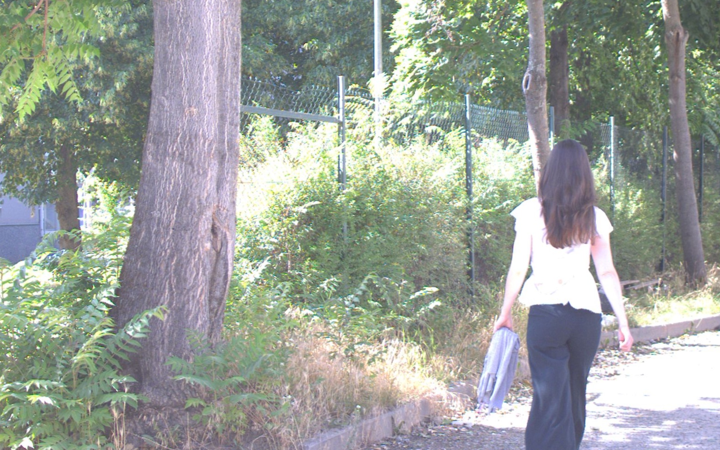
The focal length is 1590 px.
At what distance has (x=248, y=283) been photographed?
10026 mm

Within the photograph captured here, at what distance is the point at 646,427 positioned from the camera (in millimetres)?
9651

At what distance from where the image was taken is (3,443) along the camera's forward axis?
308 inches

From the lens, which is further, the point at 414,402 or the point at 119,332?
the point at 414,402

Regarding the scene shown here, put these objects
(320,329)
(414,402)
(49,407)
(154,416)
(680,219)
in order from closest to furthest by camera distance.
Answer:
1. (49,407)
2. (154,416)
3. (414,402)
4. (320,329)
5. (680,219)

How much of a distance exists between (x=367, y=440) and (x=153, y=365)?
1172mm

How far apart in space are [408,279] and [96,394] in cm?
357

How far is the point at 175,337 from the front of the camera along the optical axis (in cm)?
816

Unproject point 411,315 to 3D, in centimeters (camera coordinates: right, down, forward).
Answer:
(35, 61, 1077)

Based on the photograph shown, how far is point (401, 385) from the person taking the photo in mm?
9261

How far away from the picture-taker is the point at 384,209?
11.8 meters

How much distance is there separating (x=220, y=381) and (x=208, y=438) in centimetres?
29

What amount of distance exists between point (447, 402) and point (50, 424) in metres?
2.72

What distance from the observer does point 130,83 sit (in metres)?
22.1

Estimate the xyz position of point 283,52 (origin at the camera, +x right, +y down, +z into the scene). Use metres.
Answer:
(-1.38, -3.07, 28.55)

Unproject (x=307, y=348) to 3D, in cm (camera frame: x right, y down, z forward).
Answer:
(-30, 69, 901)

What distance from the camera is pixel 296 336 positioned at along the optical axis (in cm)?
867

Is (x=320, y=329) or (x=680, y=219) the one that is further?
(x=680, y=219)

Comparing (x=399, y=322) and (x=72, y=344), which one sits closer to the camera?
(x=72, y=344)

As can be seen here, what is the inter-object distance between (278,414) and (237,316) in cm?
176

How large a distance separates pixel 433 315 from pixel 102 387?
11.4 ft

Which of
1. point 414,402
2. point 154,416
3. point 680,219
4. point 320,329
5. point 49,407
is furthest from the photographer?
point 680,219

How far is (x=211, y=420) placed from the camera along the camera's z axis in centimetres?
792
